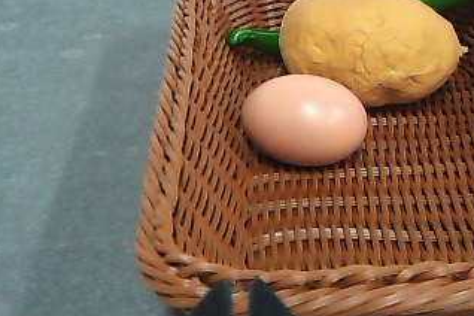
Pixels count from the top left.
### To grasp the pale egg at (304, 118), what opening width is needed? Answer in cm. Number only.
5.9

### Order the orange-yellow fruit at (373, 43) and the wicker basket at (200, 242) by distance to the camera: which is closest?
wicker basket

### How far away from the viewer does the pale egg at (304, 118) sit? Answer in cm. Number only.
30.9

